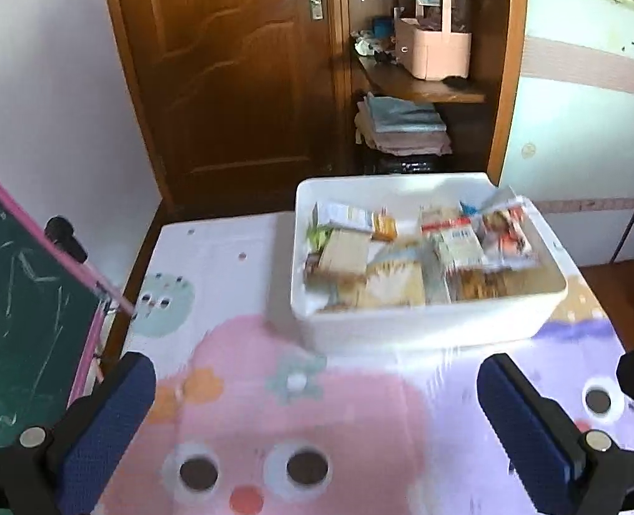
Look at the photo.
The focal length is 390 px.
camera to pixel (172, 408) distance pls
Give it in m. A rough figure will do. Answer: ~0.39 meters.
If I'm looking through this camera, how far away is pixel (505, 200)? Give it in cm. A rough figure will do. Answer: ~52 centimeters.
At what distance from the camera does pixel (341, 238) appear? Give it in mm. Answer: ~518 millimeters.
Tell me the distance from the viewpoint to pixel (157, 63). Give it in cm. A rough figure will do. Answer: ~132 centimeters.
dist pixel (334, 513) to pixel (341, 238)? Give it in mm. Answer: ~342 millimeters.
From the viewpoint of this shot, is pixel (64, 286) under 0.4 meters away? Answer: No.
